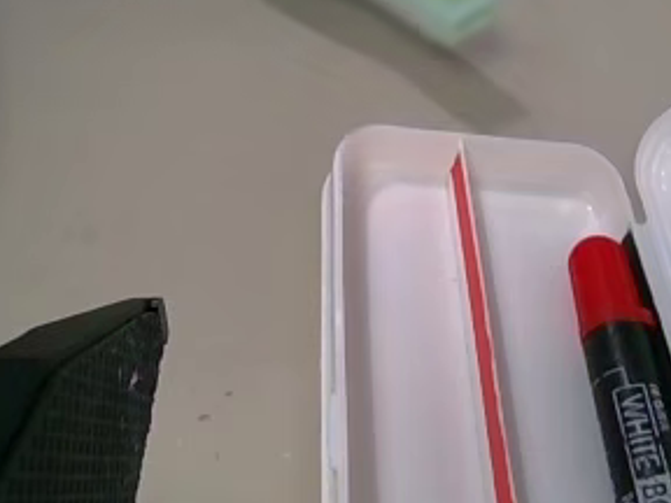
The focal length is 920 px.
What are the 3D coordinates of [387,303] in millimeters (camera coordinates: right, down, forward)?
(15, 15, 257)

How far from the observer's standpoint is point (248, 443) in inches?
8.85

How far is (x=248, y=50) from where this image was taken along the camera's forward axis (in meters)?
0.313

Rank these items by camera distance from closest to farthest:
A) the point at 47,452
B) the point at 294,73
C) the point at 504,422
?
1. the point at 47,452
2. the point at 504,422
3. the point at 294,73

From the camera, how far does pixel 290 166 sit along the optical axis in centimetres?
28.3

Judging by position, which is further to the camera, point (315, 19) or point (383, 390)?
point (315, 19)

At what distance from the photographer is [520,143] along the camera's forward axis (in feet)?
0.858

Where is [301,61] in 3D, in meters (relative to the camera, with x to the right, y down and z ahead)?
(-0.011, -0.064, 0.312)

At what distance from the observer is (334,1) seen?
13.11 inches

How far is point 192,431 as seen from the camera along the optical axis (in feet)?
0.741

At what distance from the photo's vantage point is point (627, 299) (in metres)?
0.229

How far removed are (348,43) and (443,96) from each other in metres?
0.040

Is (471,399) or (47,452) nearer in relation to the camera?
(47,452)

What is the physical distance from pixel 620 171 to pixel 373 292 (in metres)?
0.093

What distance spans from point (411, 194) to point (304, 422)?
8.1 centimetres

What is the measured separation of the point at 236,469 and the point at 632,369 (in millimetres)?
97

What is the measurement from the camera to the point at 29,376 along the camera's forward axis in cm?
7.6

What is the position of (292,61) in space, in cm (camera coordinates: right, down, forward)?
(-1.4, -6.4, 31.2)

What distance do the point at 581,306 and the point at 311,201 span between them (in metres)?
0.087

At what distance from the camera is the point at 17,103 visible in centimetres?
29.0

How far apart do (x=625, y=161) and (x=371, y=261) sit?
9.3 centimetres

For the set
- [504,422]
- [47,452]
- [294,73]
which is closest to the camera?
[47,452]

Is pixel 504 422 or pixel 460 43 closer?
pixel 504 422
